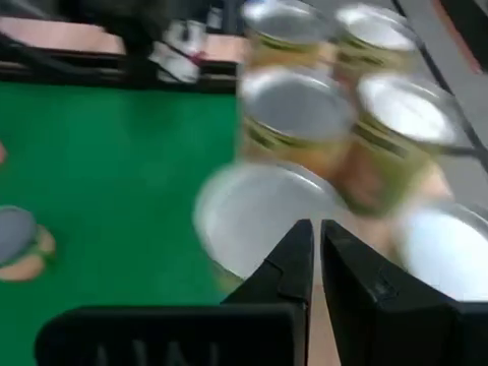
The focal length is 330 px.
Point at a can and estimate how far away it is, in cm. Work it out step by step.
Position in the image: (298, 111)
Endpoints: (242, 105), (349, 132)
Apparent span = √((349 − 242)² + (132 − 105)²) = 110 px
Real span ≈ 6.7 cm
Distance from the camera = focal length × real span ÷ apparent span = 330 × 6.7 ÷ 110 = 20.1 cm
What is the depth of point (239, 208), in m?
0.156
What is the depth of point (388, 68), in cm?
28.0
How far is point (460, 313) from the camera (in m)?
0.035
